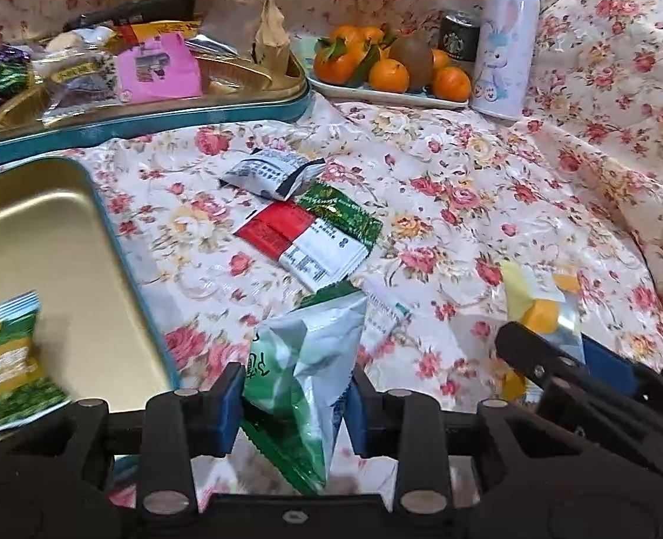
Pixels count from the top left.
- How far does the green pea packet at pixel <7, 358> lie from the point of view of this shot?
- about 0.168 metres
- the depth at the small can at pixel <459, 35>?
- about 0.445 metres
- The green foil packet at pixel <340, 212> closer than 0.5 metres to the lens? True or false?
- true
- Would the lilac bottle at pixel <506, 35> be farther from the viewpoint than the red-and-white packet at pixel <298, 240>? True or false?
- true
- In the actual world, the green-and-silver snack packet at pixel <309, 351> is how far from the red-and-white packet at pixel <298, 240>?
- about 0.157 metres
